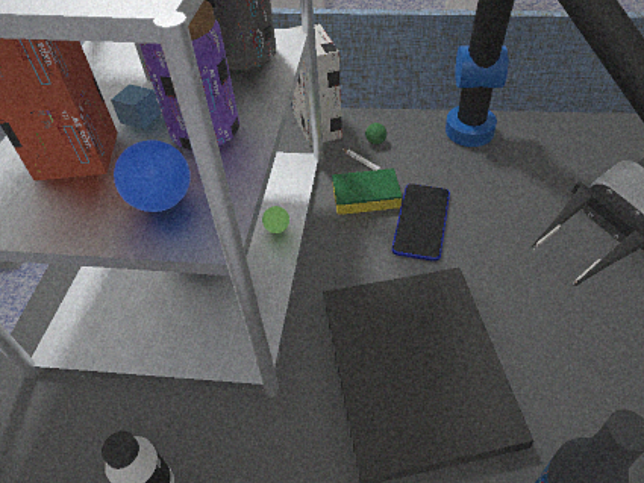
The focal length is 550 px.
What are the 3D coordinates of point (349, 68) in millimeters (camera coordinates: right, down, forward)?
(56, -350, 1082)

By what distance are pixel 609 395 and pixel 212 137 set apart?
553mm

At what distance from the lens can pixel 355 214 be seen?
0.850 metres

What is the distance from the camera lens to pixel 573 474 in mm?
437

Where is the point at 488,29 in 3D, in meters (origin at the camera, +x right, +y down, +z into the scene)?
(0.244, -0.310, 0.765)

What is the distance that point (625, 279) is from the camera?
73.9 cm

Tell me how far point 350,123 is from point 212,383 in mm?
539

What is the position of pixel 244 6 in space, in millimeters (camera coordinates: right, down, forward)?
(-88, -272, 621)

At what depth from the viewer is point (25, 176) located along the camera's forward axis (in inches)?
22.74

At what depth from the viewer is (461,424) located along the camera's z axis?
606 millimetres

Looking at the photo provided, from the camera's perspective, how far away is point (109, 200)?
1.795 ft

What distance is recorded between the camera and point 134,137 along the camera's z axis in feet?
2.004

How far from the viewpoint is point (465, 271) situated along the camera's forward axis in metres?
0.765

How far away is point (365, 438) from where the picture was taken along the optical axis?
0.605 meters
